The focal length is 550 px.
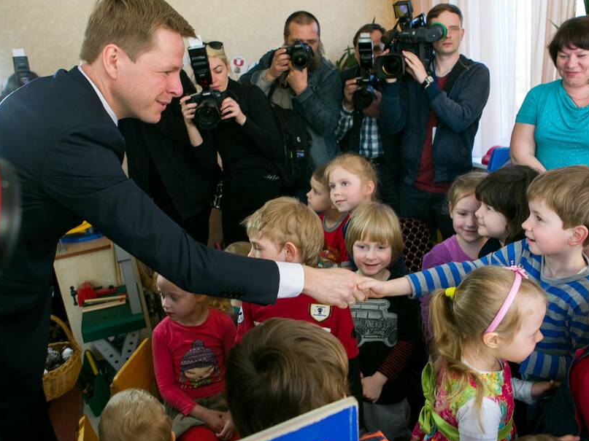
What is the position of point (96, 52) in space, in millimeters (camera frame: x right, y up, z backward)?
(-464, 396, -1332)

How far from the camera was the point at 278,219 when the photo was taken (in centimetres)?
178

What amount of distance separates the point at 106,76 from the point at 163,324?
884mm

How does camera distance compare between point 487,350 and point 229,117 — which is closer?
point 487,350

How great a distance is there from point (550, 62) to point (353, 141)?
56.9 inches

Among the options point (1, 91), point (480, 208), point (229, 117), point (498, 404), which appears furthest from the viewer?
point (1, 91)

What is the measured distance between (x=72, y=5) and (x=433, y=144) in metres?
2.77

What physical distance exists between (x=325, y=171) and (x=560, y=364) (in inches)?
49.8

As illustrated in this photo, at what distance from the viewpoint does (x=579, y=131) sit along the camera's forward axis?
7.05 ft

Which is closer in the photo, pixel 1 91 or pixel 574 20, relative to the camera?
pixel 574 20

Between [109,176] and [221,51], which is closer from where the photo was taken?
[109,176]

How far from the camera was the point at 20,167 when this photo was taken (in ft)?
4.00

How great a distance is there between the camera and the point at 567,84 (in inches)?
85.7

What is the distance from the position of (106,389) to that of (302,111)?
166 cm

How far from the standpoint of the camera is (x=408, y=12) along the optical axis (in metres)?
2.66

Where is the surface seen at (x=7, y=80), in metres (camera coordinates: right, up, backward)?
(-1.85, 0.91, -3.70)

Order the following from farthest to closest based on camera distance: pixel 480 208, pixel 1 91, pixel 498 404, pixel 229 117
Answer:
1. pixel 1 91
2. pixel 229 117
3. pixel 480 208
4. pixel 498 404

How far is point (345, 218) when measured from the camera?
2350mm

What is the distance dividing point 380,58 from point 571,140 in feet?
3.14

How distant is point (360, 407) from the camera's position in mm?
1749

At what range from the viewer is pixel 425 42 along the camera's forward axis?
2616 mm

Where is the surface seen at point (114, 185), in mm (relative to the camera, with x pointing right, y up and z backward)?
(-386, 76, -1225)

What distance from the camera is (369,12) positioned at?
4.77 metres
